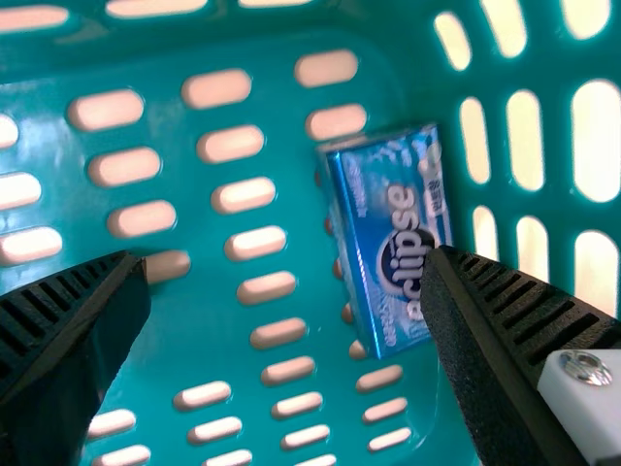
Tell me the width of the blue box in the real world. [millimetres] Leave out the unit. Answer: 39
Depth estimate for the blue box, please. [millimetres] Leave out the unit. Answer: 126
